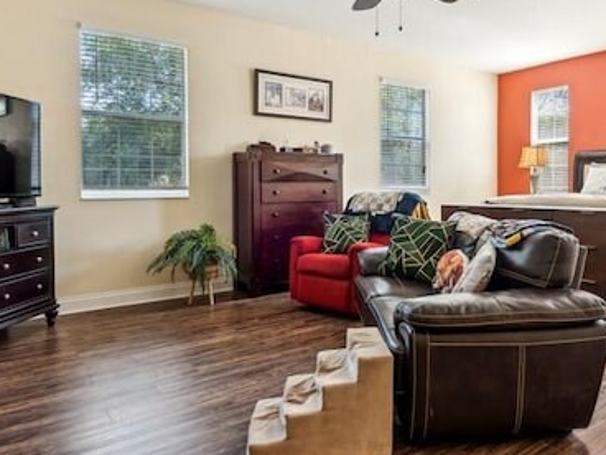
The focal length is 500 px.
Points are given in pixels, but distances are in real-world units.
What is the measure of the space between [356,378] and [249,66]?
3.87m

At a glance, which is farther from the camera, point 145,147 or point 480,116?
point 480,116

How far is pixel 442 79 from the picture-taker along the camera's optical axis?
6.37 metres

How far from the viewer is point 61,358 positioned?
10.8 ft

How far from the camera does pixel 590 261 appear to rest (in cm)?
342

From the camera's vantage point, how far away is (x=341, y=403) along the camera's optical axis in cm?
190

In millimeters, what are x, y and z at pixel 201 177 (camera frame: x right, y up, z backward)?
(-924, 487, -4880)

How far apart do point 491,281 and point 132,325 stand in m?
2.74

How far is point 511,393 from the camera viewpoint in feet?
6.15

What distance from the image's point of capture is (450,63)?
6384 millimetres

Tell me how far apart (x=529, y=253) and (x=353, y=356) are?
86cm

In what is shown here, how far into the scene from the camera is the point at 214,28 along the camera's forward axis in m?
4.80

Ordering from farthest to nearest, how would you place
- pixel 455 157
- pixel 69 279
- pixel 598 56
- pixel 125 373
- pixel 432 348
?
pixel 455 157 > pixel 598 56 > pixel 69 279 > pixel 125 373 > pixel 432 348

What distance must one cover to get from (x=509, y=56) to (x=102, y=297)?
17.2ft

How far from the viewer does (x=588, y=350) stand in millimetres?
1839

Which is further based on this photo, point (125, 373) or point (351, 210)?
point (351, 210)

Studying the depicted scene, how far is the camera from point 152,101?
4.63 m

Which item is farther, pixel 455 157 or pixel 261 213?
pixel 455 157

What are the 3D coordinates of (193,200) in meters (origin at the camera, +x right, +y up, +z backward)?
(-0.99, 0.27, -4.85)

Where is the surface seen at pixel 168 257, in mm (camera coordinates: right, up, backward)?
(-1107, -242, -4504)

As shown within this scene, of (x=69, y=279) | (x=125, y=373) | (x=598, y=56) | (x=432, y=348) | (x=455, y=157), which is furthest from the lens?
(x=455, y=157)

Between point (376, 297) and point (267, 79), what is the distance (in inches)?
123

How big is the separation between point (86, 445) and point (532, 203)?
3.64 meters
